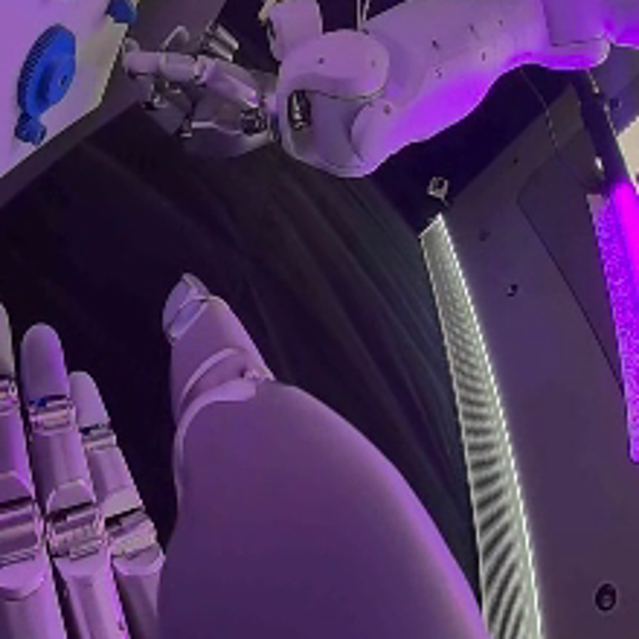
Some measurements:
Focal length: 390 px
Give the 3D distance separating the surface at x=515, y=280 and the surface at x=495, y=460.
A: 1.82 m B: 0.90 m
B: 0.90 m
Tell me how far into the scene the surface at x=33, y=30 sits, measured from the camera.
A: 0.07 m B: 0.12 m C: 0.20 m D: 0.04 m
C: 0.20 m
How far off is the surface at x=553, y=318 from whoever took this picture?
A: 1.74 m B: 2.81 m
A: 1.74 m
the surface at x=480, y=451 further than 0.75 m from cam
A: Yes B: No
A: Yes
So how far away from us is the surface at x=495, y=460 in this picture?
A: 2.58 m B: 1.51 m
B: 1.51 m
Quick one: how much further out is the surface at x=515, y=280 than the surface at x=108, y=65?
A: 3.90 m B: 1.71 m C: 1.13 m D: 2.58 m
B: 1.71 m
